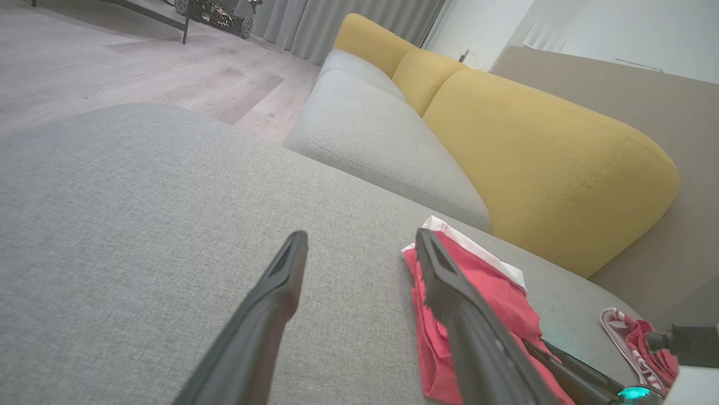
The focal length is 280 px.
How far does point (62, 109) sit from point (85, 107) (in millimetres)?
63

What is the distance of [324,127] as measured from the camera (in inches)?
25.31

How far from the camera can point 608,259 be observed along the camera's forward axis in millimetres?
730

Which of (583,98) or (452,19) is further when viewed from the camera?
(452,19)

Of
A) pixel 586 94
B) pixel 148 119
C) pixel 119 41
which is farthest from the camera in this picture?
pixel 119 41

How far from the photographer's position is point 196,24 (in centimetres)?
236.0

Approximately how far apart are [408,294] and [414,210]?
0.663 feet

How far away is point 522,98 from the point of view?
0.90 metres

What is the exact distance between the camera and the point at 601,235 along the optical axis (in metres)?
0.67

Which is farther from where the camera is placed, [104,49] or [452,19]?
[452,19]

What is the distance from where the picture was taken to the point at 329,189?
366 mm

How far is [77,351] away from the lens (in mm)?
133

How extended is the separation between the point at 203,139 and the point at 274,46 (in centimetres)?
344.0

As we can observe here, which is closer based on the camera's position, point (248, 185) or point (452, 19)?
point (248, 185)

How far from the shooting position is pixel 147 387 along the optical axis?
0.445ft

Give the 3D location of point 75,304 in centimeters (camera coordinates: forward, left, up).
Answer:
(14.7, 16.1, -5.0)

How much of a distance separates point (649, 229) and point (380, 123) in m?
0.78

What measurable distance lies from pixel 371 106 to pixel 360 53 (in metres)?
2.01

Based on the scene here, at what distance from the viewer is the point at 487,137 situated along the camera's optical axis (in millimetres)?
956

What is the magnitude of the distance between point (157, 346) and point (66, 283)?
0.07 m

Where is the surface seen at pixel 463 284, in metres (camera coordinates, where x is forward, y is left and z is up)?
(0.078, -0.030, -0.020)

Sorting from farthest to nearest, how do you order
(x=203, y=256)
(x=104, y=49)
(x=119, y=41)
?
(x=119, y=41) → (x=104, y=49) → (x=203, y=256)

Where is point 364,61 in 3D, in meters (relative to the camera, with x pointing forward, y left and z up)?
(2.433, -0.043, 1.374)
